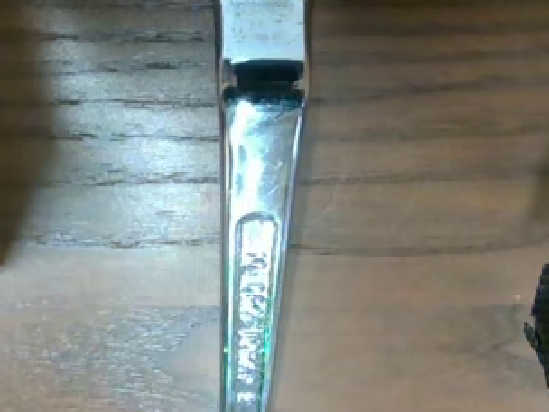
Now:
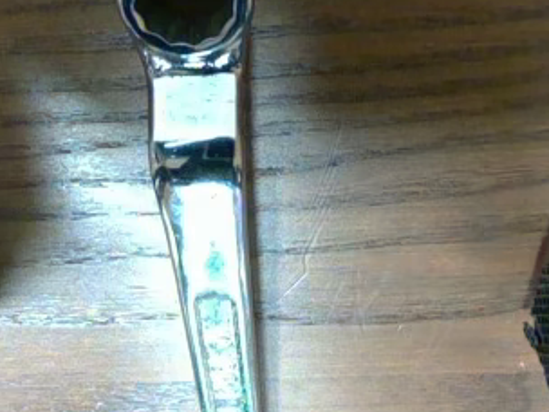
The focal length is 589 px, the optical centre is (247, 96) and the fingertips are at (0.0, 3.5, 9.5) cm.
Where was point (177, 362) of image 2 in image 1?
[195, 287]
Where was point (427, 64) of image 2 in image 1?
[478, 3]
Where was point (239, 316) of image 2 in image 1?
[277, 242]
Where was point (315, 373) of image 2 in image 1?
[325, 301]
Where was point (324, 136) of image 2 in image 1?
[368, 68]
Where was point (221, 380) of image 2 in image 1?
[248, 302]
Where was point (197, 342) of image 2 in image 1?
[232, 266]
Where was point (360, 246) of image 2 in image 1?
[387, 180]
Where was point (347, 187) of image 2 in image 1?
[385, 120]
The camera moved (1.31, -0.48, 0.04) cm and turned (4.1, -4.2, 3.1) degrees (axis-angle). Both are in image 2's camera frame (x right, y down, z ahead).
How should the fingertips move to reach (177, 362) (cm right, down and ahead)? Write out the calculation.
In image 1: (195, 287)
Lens distortion: small
With the camera's turn undone = (195, 287) rotated by (-4.1, 4.2, -3.1) degrees = (249, 336)
Shift in x = 249 − 177 = 72 px
Pixels from centre = 249 − 247 = 2 px
Depth = (focal length × move right − pixels from centre × move ahead) / shift = (589 × 1.31 − 2 × 0.04) / 72 = (771.59 − 0.08) / 72 = 771.51 / 72 = 10.7 cm
Right of the camera = (x − centre x) × depth / focal length = (177 − 247) × 10.7 / 589 = -1.3 cm
Down from the camera = (y − centre y) × depth / focal length = (362 − 96) × 10.7 / 589 = 4.8 cm
From the fingertips = (right, down, depth) − fingertips = (-1.3, 4.8, 10.7) − (0.0, 3.5, 9.5) = (-1.3, 1.3, 1.2) cm
Between the fingers? maybe
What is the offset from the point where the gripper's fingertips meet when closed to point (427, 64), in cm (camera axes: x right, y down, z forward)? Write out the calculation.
In image 1: (478, 3)
Lens distortion: small
With the camera's turn undone = (478, 3) rotated by (-4.1, 4.2, -3.1) degrees = (522, 30)
Shift in x = 522 − 427 = 95 px
Pixels from centre = 522 − 247 = 275 px
Depth = (focal length × move right − pixels from centre × move ahead) / shift = (589 × 1.31 − 275 × 0.04) / 95 = (771.59 − 11) / 95 = 760.59 / 95 = 8.0 cm
Right of the camera = (x − centre x) × depth / focal length = (427 − 247) × 8.0 / 589 = 2.4 cm
Down from the camera = (y − centre y) × depth / focal length = (64 − 96) × 8.0 / 589 = -0.4 cm
From the fingertips = (right, down, depth) − fingertips = (2.4, -0.4, 8.0) − (0.0, 3.5, 9.5) = (2.4, -3.9, -1.5) cm
Between the fingers? no
